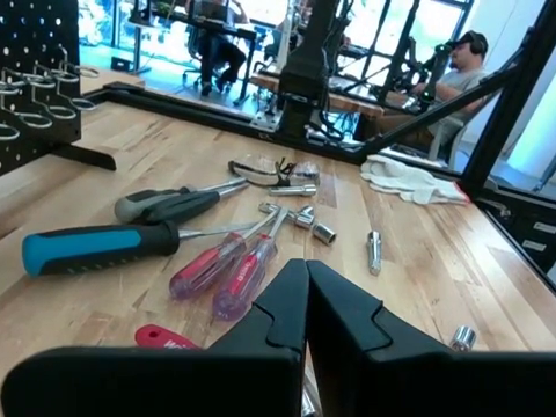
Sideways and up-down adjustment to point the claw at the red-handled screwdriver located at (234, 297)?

0.039 m left and 0.115 m down, then it's aligned.

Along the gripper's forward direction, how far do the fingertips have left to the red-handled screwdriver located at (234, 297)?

Close to 0.169 m.

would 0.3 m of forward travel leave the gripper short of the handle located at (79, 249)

No

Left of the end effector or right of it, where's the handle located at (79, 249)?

I'm going with left.

